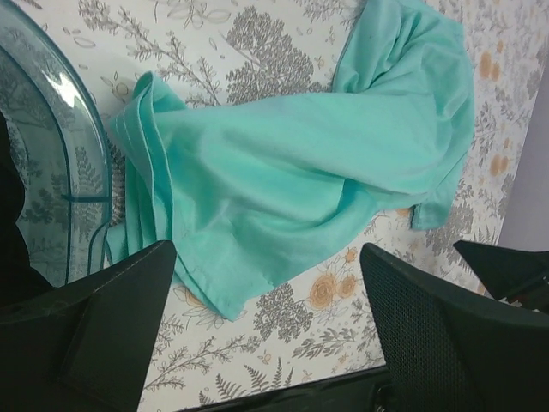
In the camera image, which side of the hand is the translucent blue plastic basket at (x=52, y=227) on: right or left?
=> Left
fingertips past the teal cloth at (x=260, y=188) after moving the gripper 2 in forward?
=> No
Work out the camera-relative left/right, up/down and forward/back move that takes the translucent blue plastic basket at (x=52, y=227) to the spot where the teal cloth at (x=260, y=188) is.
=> Right by 4.9 in; up by 1.0 in; forward by 2.2 in
